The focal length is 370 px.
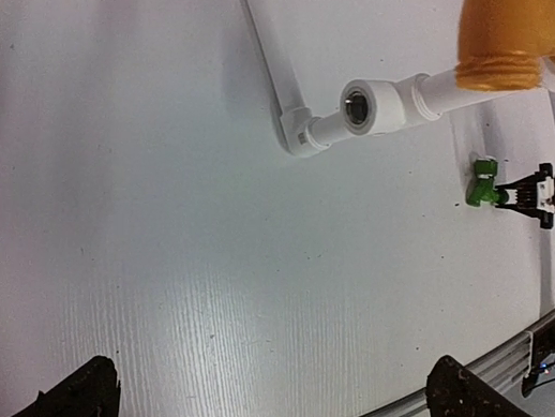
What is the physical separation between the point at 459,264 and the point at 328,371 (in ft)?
0.849

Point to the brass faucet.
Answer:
(510, 18)

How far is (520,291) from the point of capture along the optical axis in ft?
1.910

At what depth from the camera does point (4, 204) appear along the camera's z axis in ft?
0.861

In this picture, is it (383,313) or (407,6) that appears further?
(407,6)

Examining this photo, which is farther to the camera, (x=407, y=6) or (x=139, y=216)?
(x=407, y=6)

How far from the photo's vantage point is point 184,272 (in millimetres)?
331

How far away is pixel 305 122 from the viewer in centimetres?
34.5

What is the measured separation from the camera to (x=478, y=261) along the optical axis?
1.704ft

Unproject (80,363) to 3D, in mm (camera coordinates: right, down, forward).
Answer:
(-179, 144, 281)

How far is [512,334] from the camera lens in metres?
0.566

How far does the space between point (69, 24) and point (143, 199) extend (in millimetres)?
198

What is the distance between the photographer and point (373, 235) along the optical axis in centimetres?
42.7

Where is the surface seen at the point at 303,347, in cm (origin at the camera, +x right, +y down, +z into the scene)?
(2.8, 15.1, 37.7)

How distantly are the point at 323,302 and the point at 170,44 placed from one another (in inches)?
12.57

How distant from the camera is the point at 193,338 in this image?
0.329 m

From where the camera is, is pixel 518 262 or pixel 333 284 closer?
pixel 333 284

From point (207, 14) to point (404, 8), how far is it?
1.086 feet

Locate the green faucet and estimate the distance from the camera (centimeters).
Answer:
(480, 182), 51.8 centimeters
